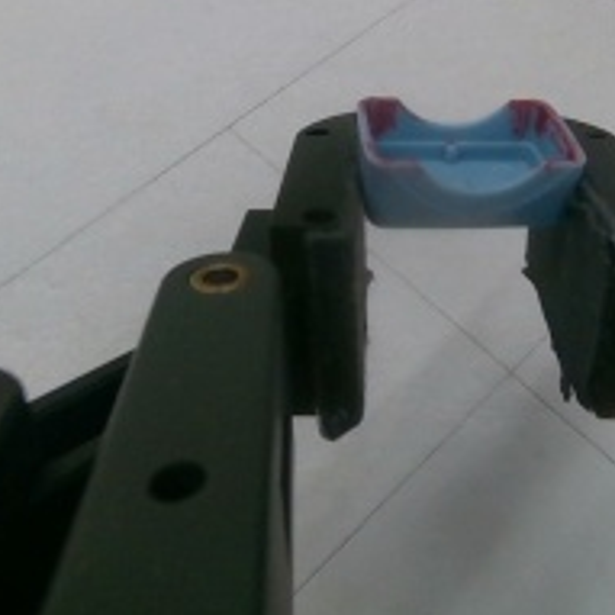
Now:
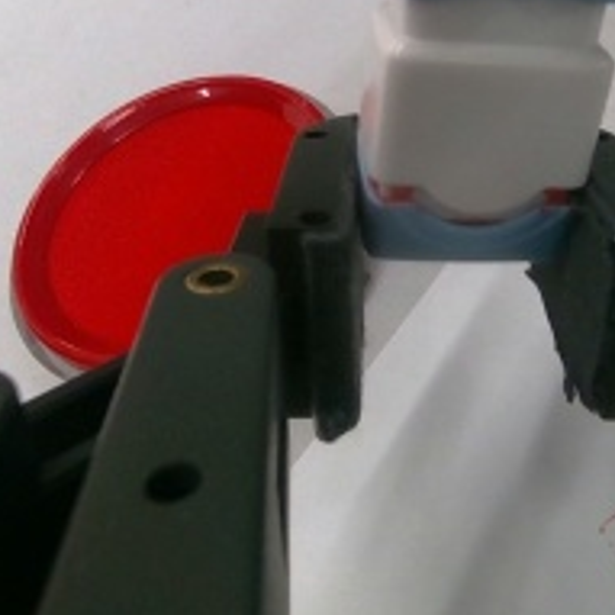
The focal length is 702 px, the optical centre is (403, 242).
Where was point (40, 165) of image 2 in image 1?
out of view
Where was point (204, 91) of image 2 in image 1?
out of view
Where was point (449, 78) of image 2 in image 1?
out of view
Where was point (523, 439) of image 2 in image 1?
out of view
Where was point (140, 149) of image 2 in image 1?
out of view
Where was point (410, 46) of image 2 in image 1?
out of view
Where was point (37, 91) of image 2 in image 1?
out of view
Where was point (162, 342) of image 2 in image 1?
on the gripper
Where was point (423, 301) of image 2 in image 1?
out of view
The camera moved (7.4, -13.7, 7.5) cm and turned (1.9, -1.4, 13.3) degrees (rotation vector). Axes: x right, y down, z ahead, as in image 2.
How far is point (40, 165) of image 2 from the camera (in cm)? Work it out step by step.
In image 1: out of view, so can't triangulate
Estimated depth ≈ 18.9 cm
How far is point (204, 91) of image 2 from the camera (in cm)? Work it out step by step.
In image 1: out of view, so can't triangulate
Estimated depth ≈ 16.8 cm
